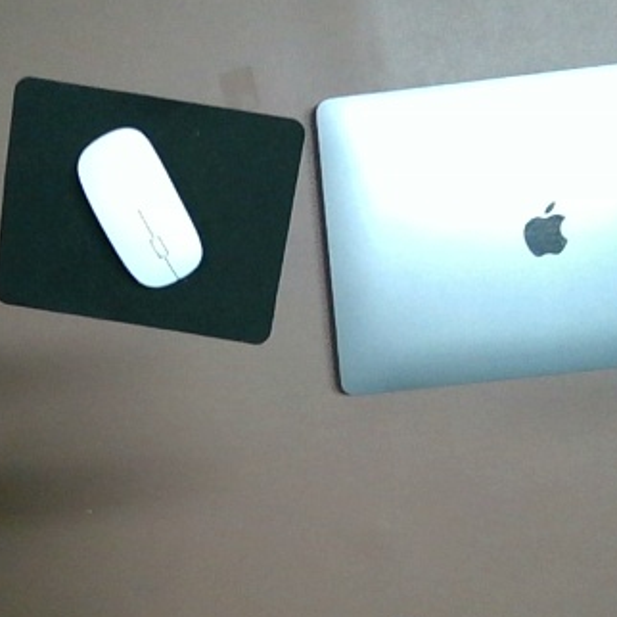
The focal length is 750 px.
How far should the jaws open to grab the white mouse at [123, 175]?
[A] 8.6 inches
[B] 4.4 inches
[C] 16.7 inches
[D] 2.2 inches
[D]
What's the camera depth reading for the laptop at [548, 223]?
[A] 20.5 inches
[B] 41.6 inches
[A]
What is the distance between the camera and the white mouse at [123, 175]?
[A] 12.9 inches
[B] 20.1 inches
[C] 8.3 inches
[B]
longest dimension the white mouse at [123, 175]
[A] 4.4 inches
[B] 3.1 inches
[A]
